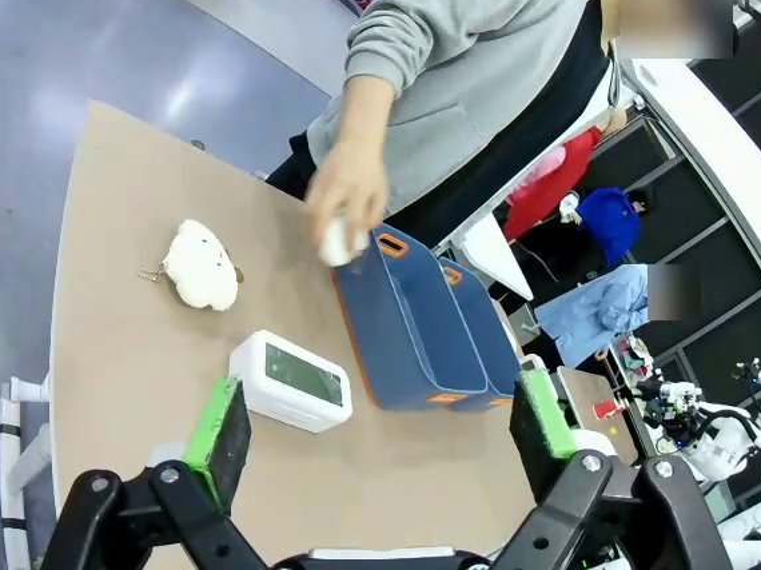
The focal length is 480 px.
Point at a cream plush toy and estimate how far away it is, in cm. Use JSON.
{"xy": [202, 266], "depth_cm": 46.5}
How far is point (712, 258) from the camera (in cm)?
332.6
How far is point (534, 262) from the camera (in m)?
3.766
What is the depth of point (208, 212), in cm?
58.1
